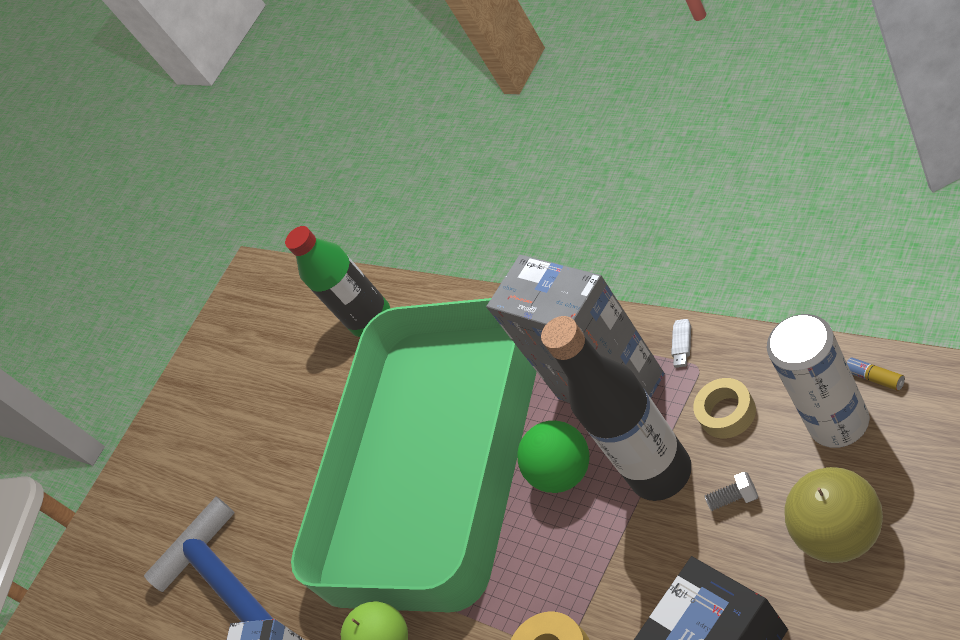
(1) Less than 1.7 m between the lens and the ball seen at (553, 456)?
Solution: yes
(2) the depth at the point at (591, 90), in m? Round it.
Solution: approx. 2.7 m
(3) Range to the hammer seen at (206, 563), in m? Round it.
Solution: approx. 1.3 m
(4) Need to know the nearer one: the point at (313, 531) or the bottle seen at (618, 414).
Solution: the bottle seen at (618, 414)
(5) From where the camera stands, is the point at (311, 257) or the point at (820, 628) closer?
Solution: the point at (820, 628)
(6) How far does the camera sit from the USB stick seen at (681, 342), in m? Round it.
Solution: approx. 1.2 m
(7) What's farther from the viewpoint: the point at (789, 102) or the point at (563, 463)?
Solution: the point at (789, 102)
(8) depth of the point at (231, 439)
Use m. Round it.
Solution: approx. 1.4 m
